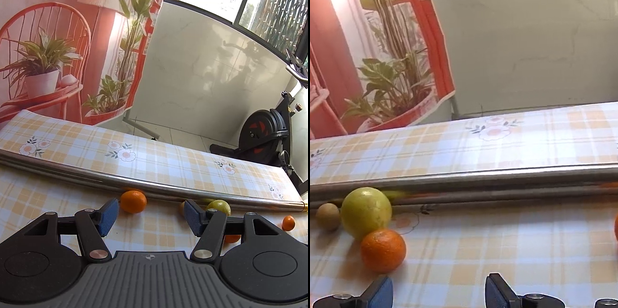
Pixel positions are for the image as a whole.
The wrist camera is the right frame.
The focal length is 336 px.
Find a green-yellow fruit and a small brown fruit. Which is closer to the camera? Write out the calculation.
Green-yellow fruit: pixel (366, 212), depth ≈ 28.2 cm
Small brown fruit: pixel (329, 215), depth ≈ 32.3 cm
Depths: 28.2 < 32.3
Closer to the camera: green-yellow fruit
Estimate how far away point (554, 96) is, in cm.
130.5
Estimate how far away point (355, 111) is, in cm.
97.1
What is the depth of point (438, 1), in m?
1.068
